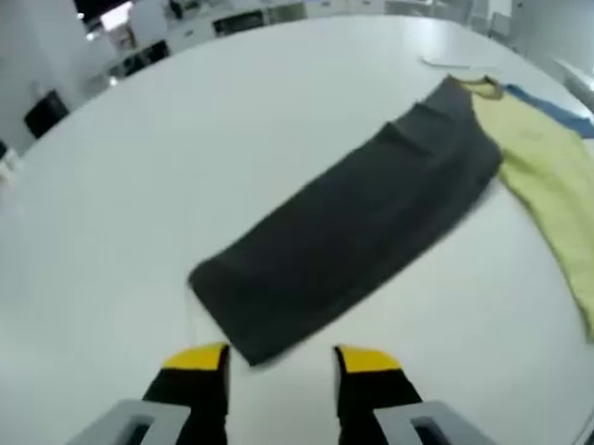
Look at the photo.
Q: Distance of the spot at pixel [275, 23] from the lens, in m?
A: 2.366 m
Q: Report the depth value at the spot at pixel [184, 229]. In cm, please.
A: 21.0 cm
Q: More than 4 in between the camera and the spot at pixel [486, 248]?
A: Yes
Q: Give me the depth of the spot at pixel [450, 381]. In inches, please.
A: 4.6 in
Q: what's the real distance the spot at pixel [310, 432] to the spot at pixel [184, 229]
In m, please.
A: 0.186 m
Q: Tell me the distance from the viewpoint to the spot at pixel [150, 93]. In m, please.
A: 0.460 m
